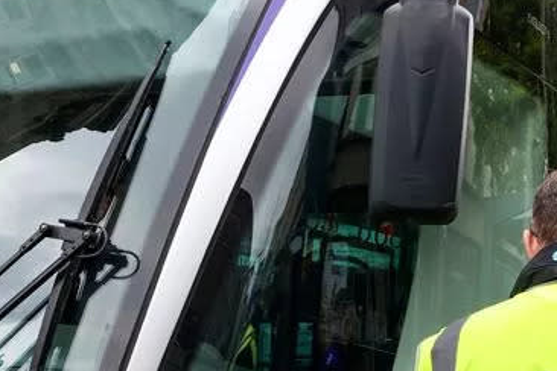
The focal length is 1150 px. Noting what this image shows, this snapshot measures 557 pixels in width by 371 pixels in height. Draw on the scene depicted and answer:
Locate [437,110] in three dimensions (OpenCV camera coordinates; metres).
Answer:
(0.33, -0.15, 2.42)

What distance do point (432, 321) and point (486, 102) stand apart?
0.67m

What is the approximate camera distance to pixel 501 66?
346 cm

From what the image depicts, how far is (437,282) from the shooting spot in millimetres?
3141

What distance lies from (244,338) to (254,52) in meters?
0.61

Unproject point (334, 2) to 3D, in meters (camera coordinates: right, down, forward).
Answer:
(0.12, -0.41, 2.66)

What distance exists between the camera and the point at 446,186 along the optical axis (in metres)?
2.41

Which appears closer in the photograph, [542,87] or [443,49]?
[443,49]

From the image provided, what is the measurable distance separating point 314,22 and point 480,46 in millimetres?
839

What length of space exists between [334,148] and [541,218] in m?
0.51

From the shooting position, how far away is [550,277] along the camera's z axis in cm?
227

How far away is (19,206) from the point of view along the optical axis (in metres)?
2.49

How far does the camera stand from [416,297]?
3.03 m

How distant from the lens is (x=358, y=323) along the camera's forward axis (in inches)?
110

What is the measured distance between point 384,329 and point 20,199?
97cm

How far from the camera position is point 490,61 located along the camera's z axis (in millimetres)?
3373

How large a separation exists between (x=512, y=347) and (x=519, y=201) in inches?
59.9

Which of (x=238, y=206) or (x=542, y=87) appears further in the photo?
(x=542, y=87)

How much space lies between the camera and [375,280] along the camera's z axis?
112 inches

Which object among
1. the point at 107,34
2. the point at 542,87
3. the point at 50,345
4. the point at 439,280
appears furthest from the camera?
the point at 542,87

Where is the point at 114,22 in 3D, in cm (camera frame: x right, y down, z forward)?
(-38, -38, 268)

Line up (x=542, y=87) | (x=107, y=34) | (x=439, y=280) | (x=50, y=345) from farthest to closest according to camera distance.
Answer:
1. (x=542, y=87)
2. (x=439, y=280)
3. (x=107, y=34)
4. (x=50, y=345)
